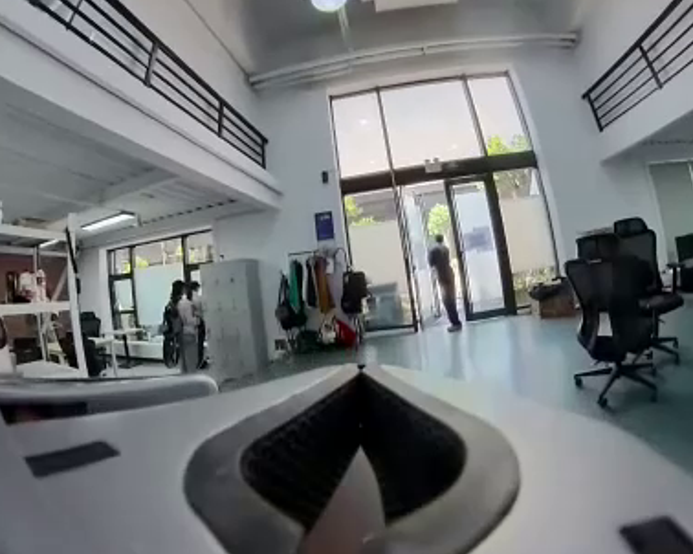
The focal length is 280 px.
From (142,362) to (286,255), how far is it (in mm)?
3792

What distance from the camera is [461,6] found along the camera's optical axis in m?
3.38

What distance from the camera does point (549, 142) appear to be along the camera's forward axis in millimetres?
3635

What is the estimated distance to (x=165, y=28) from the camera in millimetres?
2081

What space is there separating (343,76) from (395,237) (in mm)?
3055

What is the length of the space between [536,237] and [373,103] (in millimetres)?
3746

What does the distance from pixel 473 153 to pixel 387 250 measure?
2.26 m

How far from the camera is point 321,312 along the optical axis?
155.56 inches

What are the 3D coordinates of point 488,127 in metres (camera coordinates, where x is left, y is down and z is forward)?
(-2.513, -2.570, 4.033)

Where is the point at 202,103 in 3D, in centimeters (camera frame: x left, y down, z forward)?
(189.9, -214.8, 290.2)

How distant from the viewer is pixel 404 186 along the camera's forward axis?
4.36 metres

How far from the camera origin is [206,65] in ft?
9.46

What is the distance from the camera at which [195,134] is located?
2339mm

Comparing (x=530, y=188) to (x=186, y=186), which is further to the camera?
(x=530, y=188)

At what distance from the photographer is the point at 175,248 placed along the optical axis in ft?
16.72

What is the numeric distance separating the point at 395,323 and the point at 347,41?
190.11 inches

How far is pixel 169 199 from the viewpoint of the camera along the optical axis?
3835 millimetres

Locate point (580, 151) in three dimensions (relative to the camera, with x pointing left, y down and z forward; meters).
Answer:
(-4.054, -2.026, 3.519)

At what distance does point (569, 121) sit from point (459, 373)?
4.65m

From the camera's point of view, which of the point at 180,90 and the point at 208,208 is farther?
the point at 208,208

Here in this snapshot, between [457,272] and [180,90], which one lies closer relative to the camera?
[180,90]
